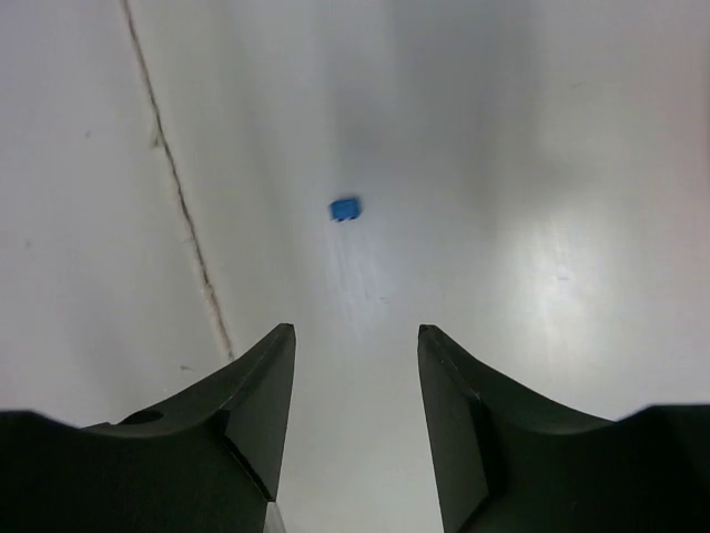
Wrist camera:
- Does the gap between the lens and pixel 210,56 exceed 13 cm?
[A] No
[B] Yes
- B
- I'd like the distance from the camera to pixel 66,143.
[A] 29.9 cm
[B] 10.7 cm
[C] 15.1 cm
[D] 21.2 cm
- A
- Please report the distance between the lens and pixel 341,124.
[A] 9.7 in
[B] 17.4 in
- A
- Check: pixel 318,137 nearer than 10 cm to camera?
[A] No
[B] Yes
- A
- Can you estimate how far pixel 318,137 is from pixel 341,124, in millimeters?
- 15 mm
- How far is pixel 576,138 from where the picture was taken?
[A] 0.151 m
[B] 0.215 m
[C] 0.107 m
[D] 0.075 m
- B
